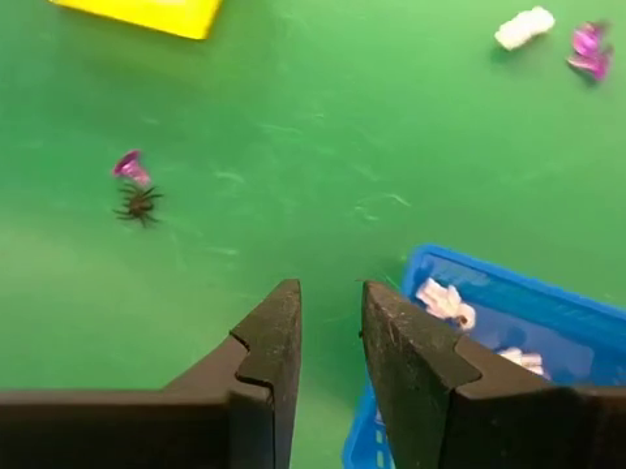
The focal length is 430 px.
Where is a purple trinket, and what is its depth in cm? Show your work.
Position in the image: (591, 47)
Edges: (572, 47), (611, 54)
Span in the image = √((611 - 572)² + (54 - 47)²) = 40 px
Real span ≈ 2.4 cm
Distance = focal length × real span / span in the image = 430 × 2.4 / 40 = 25.8 cm
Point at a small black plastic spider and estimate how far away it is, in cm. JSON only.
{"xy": [136, 202], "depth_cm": 28.5}
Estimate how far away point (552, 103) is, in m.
0.26
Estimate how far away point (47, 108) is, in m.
0.30
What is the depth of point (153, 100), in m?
0.30
